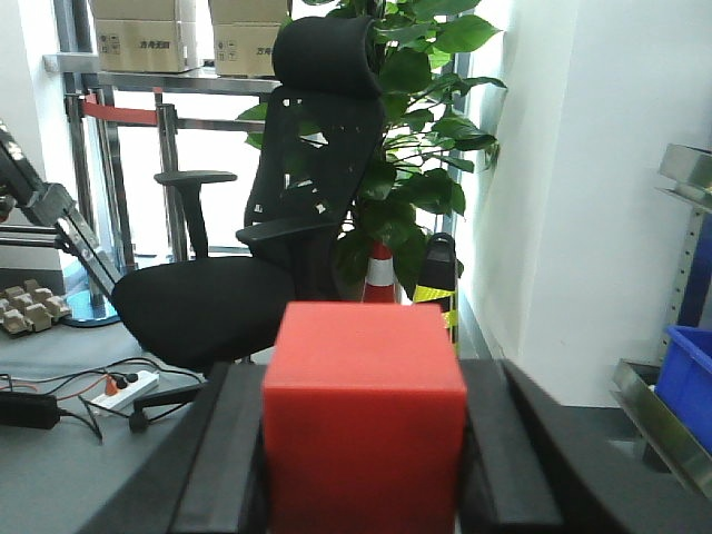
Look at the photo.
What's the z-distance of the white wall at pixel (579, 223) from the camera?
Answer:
1.37m
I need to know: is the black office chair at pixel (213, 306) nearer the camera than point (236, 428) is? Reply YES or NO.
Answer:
NO
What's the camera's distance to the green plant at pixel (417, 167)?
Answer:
1.87m
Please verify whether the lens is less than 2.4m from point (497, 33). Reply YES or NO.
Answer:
YES
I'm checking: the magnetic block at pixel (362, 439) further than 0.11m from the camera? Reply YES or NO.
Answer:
NO
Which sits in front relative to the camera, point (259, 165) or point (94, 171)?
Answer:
point (259, 165)
